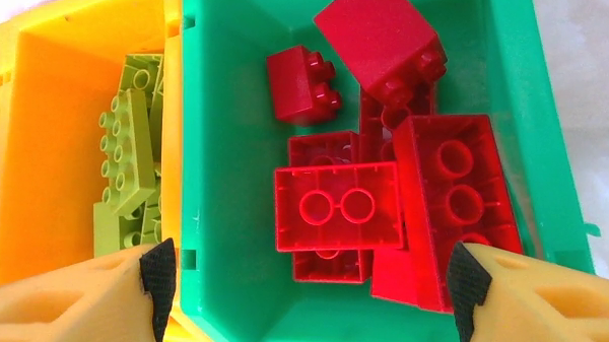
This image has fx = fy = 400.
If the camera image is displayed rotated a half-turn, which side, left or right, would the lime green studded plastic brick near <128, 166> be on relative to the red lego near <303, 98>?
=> right
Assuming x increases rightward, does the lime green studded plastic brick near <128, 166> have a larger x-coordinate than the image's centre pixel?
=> no
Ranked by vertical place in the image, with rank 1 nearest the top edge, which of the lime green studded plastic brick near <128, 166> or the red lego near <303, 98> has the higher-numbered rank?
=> the lime green studded plastic brick
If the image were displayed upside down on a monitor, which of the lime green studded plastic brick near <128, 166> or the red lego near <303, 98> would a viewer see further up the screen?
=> the lime green studded plastic brick
